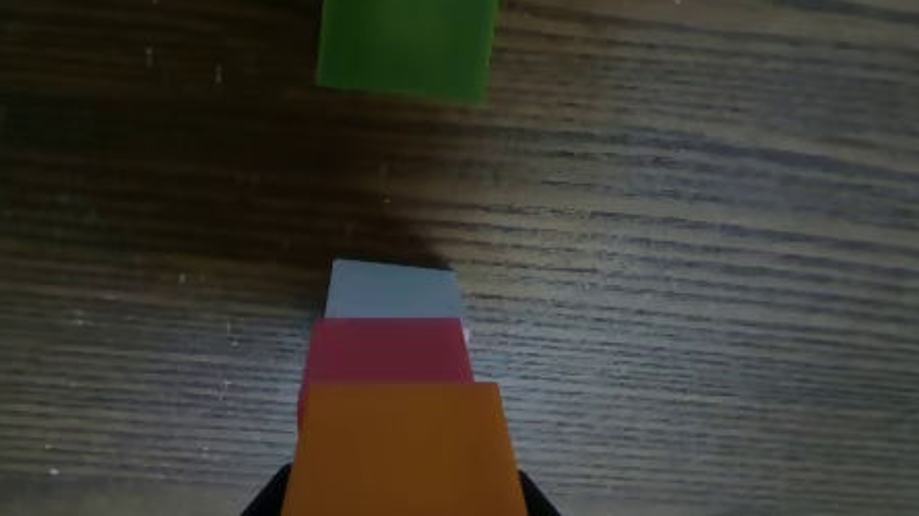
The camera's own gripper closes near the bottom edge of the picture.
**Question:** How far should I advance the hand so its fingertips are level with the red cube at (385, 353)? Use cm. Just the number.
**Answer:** 2.0

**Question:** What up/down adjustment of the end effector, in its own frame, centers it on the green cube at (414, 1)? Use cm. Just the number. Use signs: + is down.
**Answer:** -6.5

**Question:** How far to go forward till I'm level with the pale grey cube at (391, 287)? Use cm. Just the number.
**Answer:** 4.7

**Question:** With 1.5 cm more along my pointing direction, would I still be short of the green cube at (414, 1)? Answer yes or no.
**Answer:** yes

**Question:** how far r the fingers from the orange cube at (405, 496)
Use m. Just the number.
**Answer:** 0.022

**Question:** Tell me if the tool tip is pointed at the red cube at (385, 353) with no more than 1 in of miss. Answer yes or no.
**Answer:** yes

